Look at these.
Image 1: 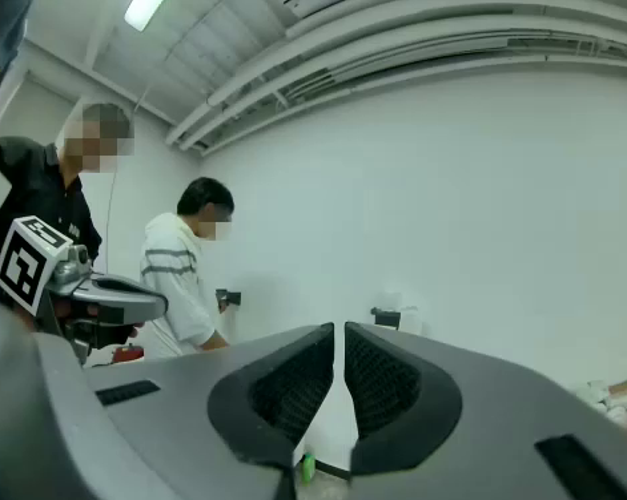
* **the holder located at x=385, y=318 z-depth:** 83 cm
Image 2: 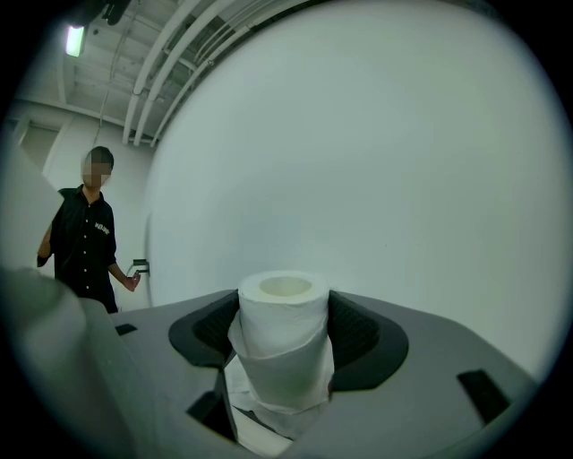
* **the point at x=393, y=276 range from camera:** 8 cm
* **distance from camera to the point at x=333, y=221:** 11 cm
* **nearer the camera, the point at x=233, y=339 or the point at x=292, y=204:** The point at x=233, y=339
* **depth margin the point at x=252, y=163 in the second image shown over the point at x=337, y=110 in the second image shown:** 6 cm
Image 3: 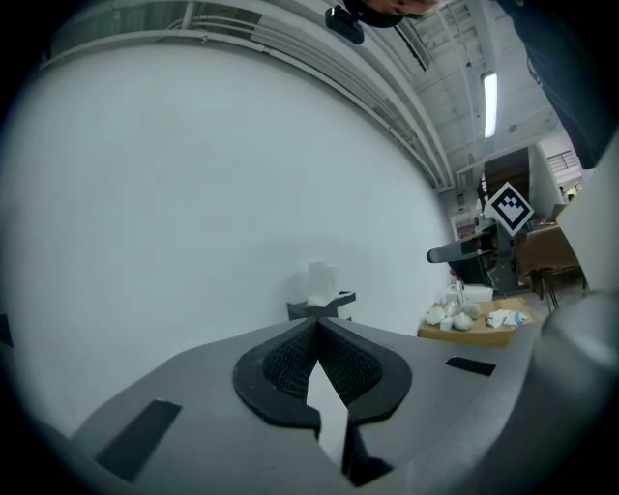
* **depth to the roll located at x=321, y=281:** 36 cm
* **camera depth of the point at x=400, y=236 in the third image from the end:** 90 cm
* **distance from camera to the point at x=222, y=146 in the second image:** 22 cm
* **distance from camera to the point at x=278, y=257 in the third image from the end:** 131 cm
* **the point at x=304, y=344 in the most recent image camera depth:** 9 cm
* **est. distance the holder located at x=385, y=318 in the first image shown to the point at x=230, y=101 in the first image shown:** 193 cm
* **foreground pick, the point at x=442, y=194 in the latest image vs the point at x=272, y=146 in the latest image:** The point at x=272, y=146 in the latest image
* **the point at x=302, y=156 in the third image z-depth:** 49 cm
